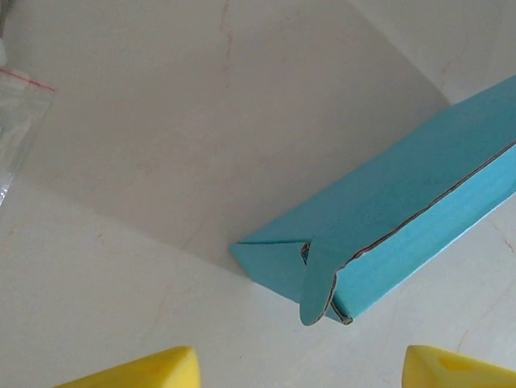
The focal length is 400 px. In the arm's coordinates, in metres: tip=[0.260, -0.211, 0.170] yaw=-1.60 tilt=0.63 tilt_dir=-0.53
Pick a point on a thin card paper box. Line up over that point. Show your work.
Thin card paper box: pixel (456, 185)
Where the gripper would land: (217, 300)
Offset right in the image ≈ 0.054 m
Offset up in the image ≈ 0.047 m
Image right, in the arm's axes = (cos(yaw), sin(yaw)) = (cos(-1.60), sin(-1.60)) = (-0.029, -1.000)
Image up, in the arm's axes = (-sin(yaw), cos(yaw)) = (1.000, -0.029)
Move = offset right · image right + offset up · image up = 0.054 · (-0.029, -1.000) + 0.047 · (1.000, -0.029) = (0.045, -0.055) m
New position = tip + move = (0.260, -0.211) + (0.045, -0.055) = (0.305, -0.266) m
Distance to move = √(0.045² + (-0.055)²) = 0.071 m
Lined up already (within 0.02 m)? 0.071 ≥ 0.02, so no
